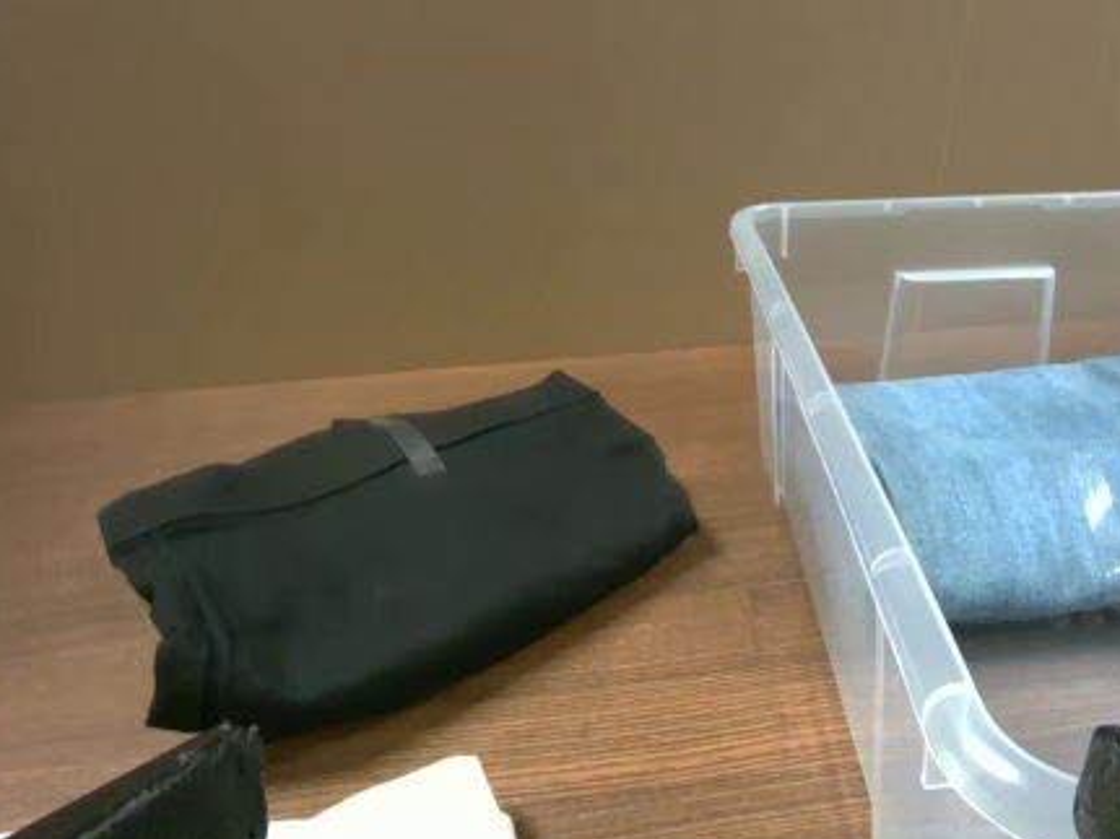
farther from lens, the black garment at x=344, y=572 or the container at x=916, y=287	the container
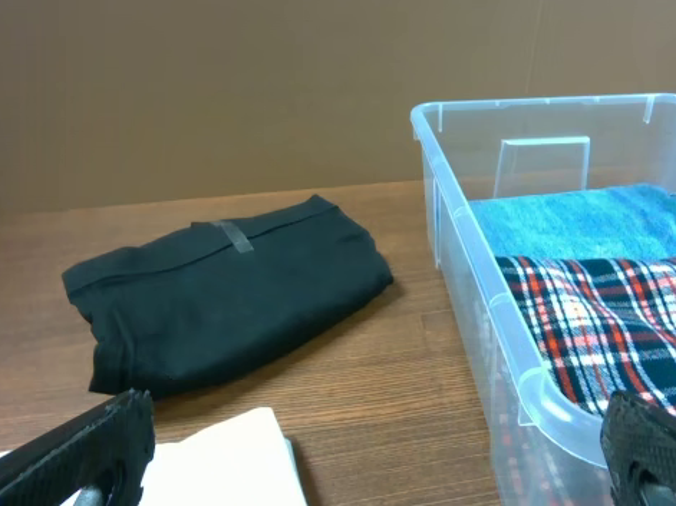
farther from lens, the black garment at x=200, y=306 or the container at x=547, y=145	the container
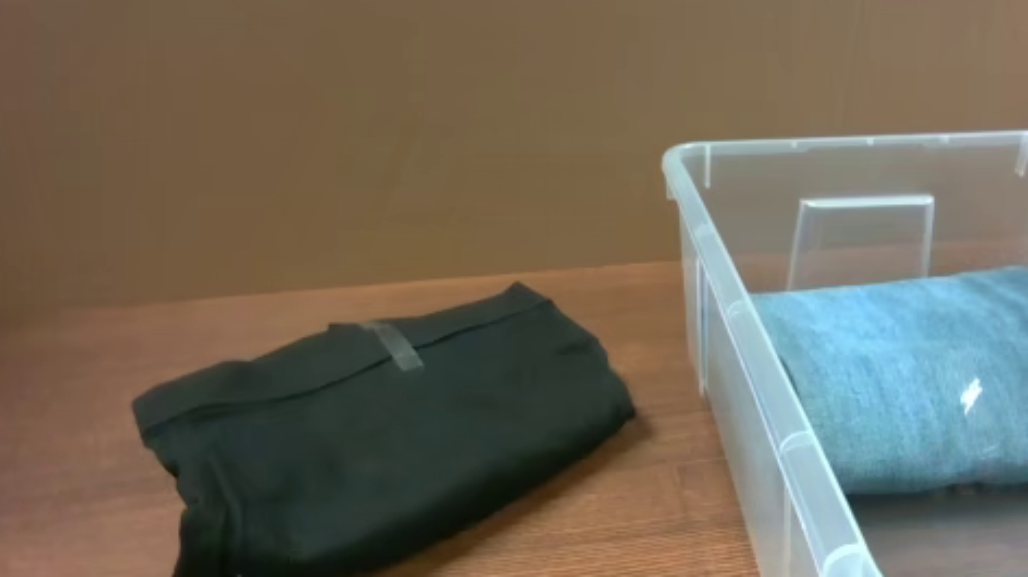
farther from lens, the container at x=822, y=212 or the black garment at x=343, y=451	the container
